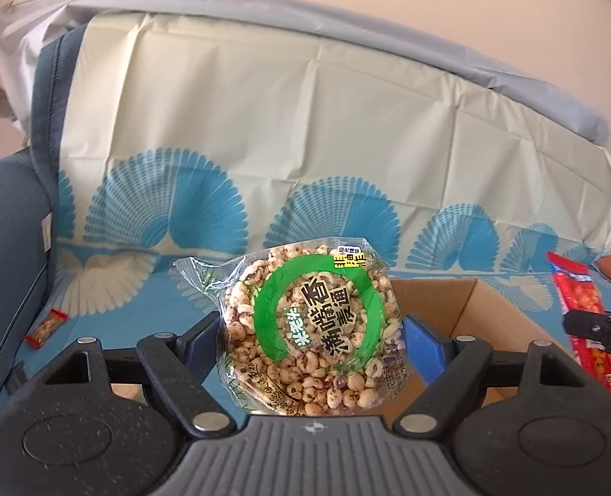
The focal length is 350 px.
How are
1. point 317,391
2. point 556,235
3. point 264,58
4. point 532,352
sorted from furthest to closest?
point 556,235 > point 264,58 > point 317,391 > point 532,352

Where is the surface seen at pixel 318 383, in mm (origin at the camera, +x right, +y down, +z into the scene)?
(5, 51, 126)

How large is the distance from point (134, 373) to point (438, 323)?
43.7cm

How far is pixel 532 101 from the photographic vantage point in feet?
2.49

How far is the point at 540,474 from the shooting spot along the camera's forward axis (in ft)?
0.14

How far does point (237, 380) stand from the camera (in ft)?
0.41

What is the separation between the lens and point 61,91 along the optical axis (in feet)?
1.40

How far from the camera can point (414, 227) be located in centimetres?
68.6

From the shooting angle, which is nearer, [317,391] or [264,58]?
[317,391]

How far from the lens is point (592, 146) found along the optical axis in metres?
0.88

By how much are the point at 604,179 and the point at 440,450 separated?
4.554 feet

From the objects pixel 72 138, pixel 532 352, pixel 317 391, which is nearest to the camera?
pixel 532 352

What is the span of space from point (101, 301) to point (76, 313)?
43 mm

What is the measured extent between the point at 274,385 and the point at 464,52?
0.92m

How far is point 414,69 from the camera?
61.7 cm

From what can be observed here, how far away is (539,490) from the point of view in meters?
0.04

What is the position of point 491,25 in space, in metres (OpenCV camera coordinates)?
(0.524, -0.627, 0.753)

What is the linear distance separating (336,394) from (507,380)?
6.4cm

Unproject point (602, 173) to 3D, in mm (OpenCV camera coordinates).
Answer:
(1057, -255, 908)

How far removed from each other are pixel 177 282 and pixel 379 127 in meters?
0.44

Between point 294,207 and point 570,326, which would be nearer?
point 570,326

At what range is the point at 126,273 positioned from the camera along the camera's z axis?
484mm

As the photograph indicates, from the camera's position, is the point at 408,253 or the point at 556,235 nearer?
the point at 408,253
